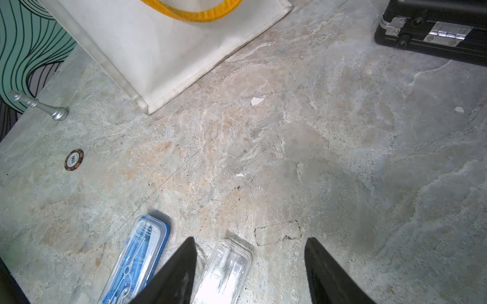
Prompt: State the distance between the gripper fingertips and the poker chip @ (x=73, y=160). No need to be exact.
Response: about 40cm

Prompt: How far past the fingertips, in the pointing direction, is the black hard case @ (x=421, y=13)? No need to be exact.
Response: about 18cm

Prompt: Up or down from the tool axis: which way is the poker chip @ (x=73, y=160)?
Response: down

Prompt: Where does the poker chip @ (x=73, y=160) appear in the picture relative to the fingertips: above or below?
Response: above

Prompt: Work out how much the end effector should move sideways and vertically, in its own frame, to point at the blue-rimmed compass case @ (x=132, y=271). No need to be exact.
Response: 14cm left and 13cm down

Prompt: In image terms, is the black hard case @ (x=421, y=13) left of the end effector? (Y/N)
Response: N

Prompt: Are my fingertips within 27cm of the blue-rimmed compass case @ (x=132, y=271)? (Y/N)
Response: Y

